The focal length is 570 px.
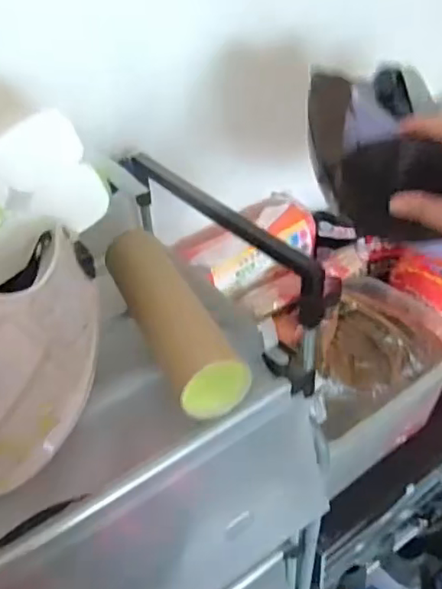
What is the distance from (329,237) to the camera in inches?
34.44

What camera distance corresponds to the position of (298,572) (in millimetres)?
843

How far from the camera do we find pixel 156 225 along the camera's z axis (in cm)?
70.6

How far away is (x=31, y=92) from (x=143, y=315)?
24.9 cm

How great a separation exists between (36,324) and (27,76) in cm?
30.1

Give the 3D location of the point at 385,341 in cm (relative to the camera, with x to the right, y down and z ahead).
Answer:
(20.6, 6.3, 75.1)

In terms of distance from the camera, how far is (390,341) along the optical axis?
0.753 metres

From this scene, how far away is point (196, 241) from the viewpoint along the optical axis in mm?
752

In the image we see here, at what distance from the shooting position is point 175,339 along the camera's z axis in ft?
1.765

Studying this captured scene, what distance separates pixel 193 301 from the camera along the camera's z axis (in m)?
0.558

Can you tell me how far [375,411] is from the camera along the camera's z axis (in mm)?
725

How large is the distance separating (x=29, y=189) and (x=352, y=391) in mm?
460

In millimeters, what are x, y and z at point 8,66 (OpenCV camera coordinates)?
(-207, -218, 551)

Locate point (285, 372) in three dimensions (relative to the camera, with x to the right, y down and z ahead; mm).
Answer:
(59, 76, 549)

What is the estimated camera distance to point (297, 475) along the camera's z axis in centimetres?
60.2

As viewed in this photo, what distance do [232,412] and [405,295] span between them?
466 mm

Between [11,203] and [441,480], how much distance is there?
2.590ft

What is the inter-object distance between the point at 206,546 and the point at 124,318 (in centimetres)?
25.4
